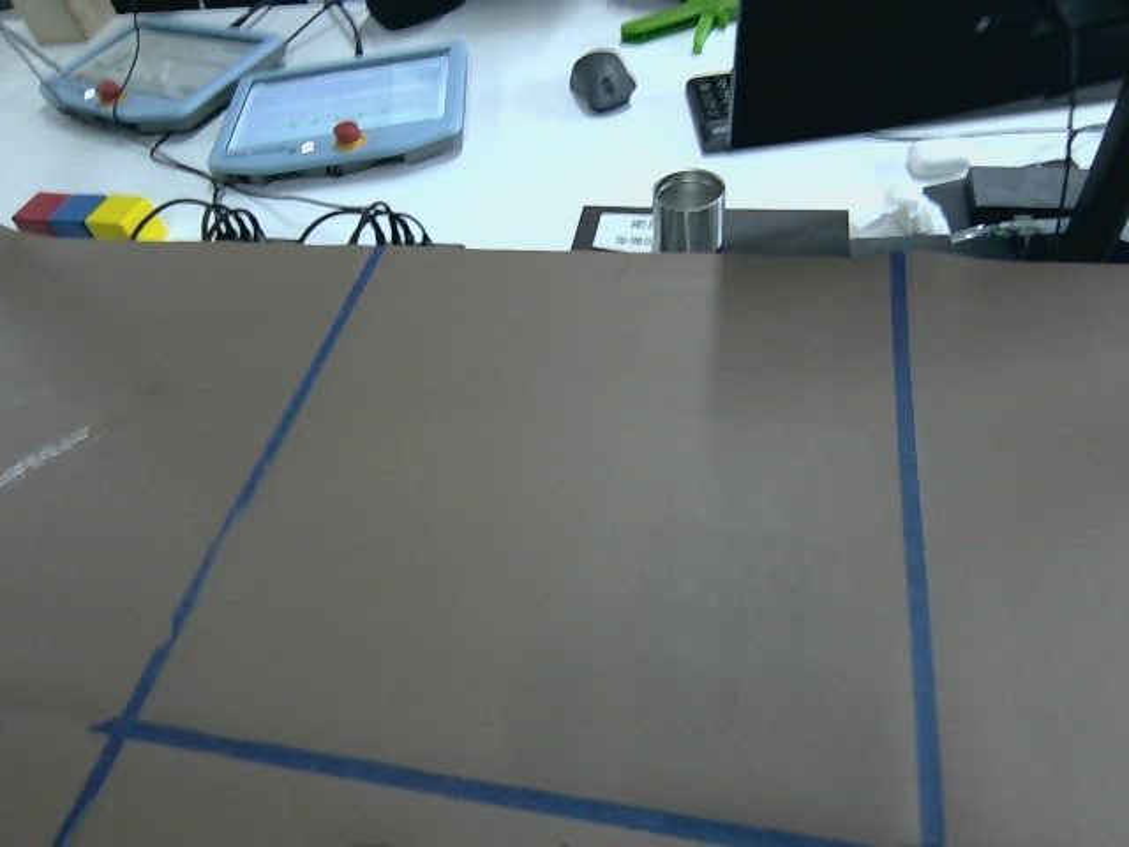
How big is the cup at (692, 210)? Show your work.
Actual size ≈ 5.4 cm
Opposite edges: (653, 210), (724, 210)
Apparent size = 724 − 653 = 71 px
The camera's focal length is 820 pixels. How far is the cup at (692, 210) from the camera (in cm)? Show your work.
Depth = focal length × actual size ÷ apparent size = 820 × 5.4 ÷ 71 = 62.4 cm
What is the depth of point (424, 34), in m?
1.133
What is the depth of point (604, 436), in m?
0.516
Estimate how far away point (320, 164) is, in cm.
90.0
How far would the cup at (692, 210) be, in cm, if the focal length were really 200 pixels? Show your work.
Depth = focal length × actual size ÷ apparent size = 200 × 5.4 ÷ 71 = 15.2 cm
